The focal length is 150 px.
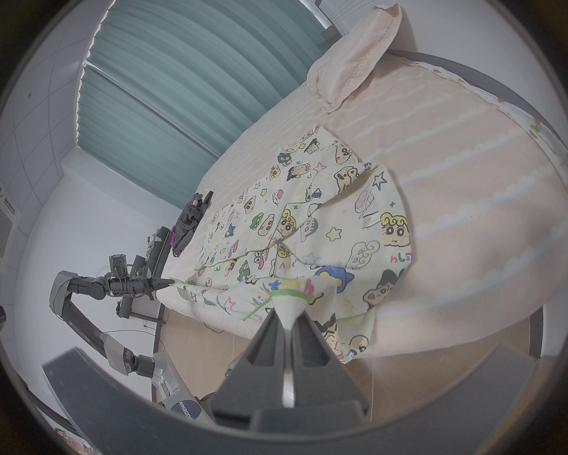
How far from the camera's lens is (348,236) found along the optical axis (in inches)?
8.02

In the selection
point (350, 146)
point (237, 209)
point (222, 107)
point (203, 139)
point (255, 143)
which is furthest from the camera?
point (203, 139)

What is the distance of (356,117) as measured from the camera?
305mm

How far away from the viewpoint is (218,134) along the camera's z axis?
149.8 centimetres

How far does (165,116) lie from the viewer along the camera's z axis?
48.32 inches

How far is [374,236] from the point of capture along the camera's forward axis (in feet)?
0.565

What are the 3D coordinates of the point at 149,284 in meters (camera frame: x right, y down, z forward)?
(-0.411, 0.173, 0.357)

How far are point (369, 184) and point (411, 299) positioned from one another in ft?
0.530

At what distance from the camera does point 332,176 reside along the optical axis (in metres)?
0.234

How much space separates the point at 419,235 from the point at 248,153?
2.653ft

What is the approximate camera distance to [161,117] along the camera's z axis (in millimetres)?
1224

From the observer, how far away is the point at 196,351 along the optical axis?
39.82 inches

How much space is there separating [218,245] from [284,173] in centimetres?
30.7

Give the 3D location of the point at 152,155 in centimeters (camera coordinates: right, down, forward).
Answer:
(-183.2, -101.1, 159.6)

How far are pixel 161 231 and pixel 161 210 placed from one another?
1.313 ft

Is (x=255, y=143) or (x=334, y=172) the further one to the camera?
(x=255, y=143)

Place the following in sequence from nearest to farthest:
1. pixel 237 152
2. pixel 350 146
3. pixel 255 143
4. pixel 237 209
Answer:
pixel 350 146
pixel 237 209
pixel 255 143
pixel 237 152

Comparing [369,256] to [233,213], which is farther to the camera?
[233,213]

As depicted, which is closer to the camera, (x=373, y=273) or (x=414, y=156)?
(x=373, y=273)

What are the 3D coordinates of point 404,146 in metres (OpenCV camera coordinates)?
(0.199, -0.133, 0.193)

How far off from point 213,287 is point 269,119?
1.014 m

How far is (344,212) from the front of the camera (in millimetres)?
229

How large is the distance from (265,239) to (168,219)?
2956mm
